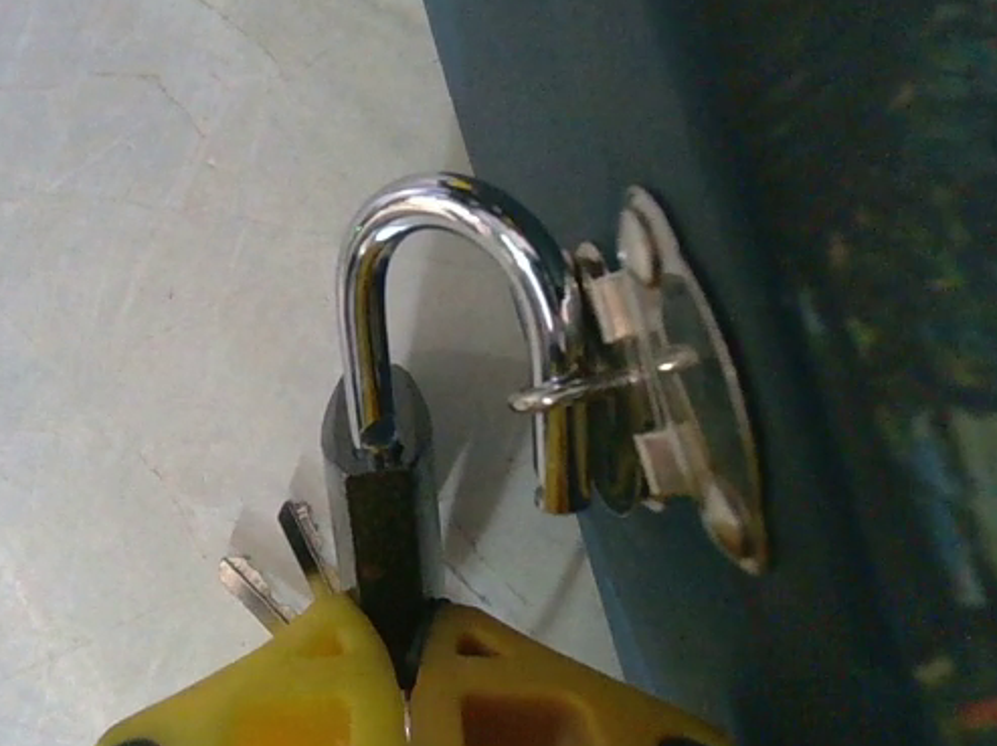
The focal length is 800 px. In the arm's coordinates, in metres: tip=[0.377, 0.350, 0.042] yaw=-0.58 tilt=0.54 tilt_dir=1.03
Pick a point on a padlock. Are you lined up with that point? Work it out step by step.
Padlock: at (389, 518)
Where the gripper would land: (411, 607)
Gap right in the picture: about -0.002 m
Gap up in the picture: about 0.016 m
Picture right, in the arm's axes = (cos(yaw), sin(yaw)) = (cos(-0.58), sin(-0.58)) = (0.836, -0.548)
Picture up, in the arm's axes = (-sin(yaw), cos(yaw)) = (0.548, 0.836)
Move = gap right * picture right + gap up * picture up = -0.002 * (0.836, -0.548) + 0.016 * (0.548, 0.836) = (0.007, 0.014) m
New position = tip + move = (0.377, 0.350) + (0.007, 0.014) = (0.384, 0.364) m
Length of the move = sqrt(0.007^2 + 0.014^2) = 0.016 m
Lined up (within 0.02 m)? 0.016 < 0.02, so yes
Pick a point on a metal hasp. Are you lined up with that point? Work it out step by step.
Metal hasp: at (668, 417)
Where the gripper would land: (411, 607)
Gap right in the picture: about 0.022 m
Gap up in the picture: about 0.027 m
Picture right, in the arm's axes = (cos(yaw), sin(yaw)) = (cos(-0.58), sin(-0.58)) = (0.836, -0.548)
Picture up, in the arm's axes = (-sin(yaw), cos(yaw)) = (0.548, 0.836)
Move = gap right * picture right + gap up * picture up = 0.022 * (0.836, -0.548) + 0.027 * (0.548, 0.836) = (0.033, 0.011) m
New position = tip + move = (0.377, 0.350) + (0.033, 0.011) = (0.410, 0.361) m
Length of the move = sqrt(0.033^2 + 0.011^2) = 0.035 m
Lined up (within 0.02 m)? 0.035 >= 0.02, so no
